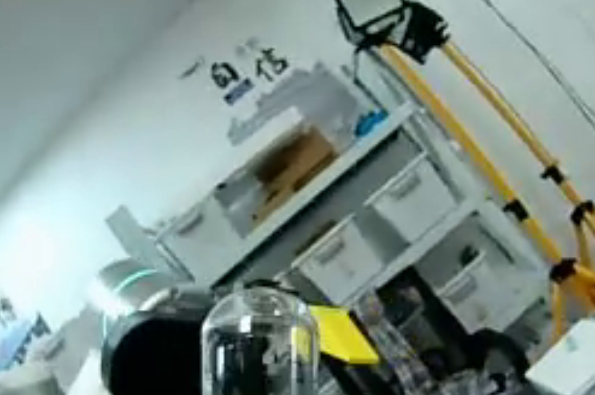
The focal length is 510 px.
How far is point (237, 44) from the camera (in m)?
2.421
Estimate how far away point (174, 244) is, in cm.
192.2
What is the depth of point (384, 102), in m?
2.269
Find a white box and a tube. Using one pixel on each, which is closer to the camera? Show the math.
White box: pixel (340, 263), depth ≈ 182.3 cm
Tube: pixel (256, 384), depth ≈ 10.1 cm
Depths: 10.1 < 182.3
Closer: tube
